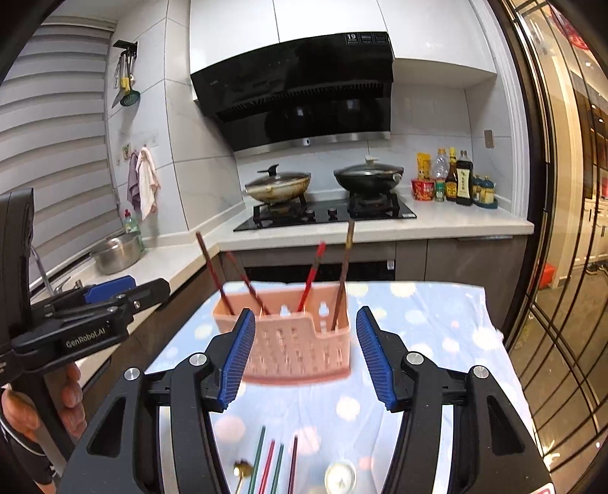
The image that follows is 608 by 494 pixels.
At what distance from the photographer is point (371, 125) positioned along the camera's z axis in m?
1.051

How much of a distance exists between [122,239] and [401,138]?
1.535 meters

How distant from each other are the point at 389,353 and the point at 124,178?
1282mm

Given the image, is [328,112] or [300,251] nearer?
[300,251]

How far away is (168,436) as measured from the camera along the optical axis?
23.6 cm

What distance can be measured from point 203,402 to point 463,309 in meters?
0.527

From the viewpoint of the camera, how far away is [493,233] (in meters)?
0.680

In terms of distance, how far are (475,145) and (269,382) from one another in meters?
1.489

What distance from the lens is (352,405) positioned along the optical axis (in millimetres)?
288

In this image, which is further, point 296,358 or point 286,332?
point 296,358

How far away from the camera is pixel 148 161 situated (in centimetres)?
78.8

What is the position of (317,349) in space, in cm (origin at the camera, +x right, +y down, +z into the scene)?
(1.7, 12.9, 30.8)

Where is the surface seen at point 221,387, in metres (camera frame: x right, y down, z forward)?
(-0.029, 0.046, 0.069)

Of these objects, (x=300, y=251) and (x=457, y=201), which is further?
(x=457, y=201)

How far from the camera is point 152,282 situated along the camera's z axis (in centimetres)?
15.0

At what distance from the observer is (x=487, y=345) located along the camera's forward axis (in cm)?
31.7

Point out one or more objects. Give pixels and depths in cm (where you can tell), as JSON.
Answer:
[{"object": "small gold spoon", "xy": [241, 471]}, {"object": "pink caddy", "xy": [296, 348], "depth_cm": 30.6}]

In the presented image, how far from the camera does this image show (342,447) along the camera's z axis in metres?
0.226
